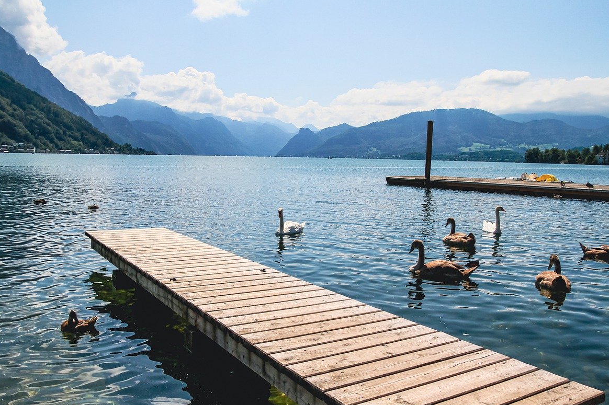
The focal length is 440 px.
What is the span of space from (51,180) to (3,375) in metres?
64.1

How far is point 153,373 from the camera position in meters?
8.87

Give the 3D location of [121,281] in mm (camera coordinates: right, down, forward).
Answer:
(-6066, 2621, 14629)

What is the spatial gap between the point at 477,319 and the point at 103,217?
2607 cm

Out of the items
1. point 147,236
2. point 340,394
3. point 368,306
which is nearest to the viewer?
point 340,394

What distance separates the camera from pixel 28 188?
5031 cm

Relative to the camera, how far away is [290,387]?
6.19 meters

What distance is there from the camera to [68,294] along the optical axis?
13.7 meters

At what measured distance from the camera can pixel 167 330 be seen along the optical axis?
11224mm

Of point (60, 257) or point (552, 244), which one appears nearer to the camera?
point (60, 257)

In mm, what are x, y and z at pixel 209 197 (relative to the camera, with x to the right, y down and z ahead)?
(-10567, -574, 48858)

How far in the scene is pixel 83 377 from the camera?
28.0 ft

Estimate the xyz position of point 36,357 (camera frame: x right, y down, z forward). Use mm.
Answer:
(-5680, 3291, 9328)

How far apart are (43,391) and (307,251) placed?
13.8 m

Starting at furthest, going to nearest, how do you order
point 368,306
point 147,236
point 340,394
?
point 147,236
point 368,306
point 340,394

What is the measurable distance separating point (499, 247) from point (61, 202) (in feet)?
115

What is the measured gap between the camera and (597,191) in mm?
44200

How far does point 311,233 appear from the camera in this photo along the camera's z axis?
25.9 meters

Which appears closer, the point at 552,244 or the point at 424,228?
the point at 552,244

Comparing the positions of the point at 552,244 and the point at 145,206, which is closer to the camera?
the point at 552,244

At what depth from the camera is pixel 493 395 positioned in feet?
18.2

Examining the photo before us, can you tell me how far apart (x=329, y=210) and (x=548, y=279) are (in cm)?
2398

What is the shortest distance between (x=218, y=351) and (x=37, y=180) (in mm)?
65047
